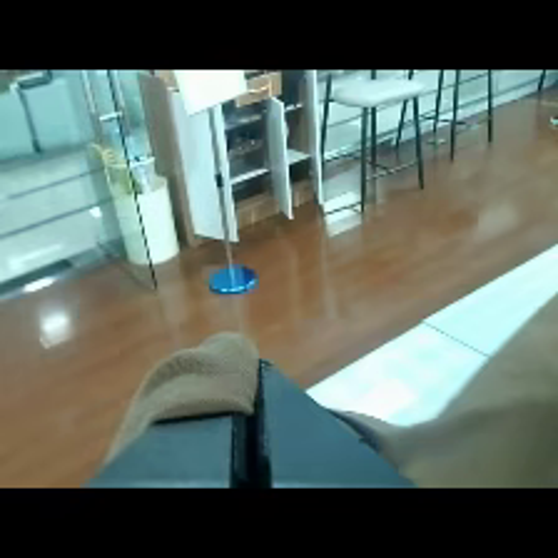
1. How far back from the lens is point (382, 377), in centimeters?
Roughly 112.2 centimeters
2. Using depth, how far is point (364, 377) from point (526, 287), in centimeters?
Roughly 47.0 centimeters
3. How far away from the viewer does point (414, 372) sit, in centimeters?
Roughly 112.4 centimeters
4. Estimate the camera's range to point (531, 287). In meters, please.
Roughly 1.320 meters
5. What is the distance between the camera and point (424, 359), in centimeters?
Roughly 115.5 centimeters
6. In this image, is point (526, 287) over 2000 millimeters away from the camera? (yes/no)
No
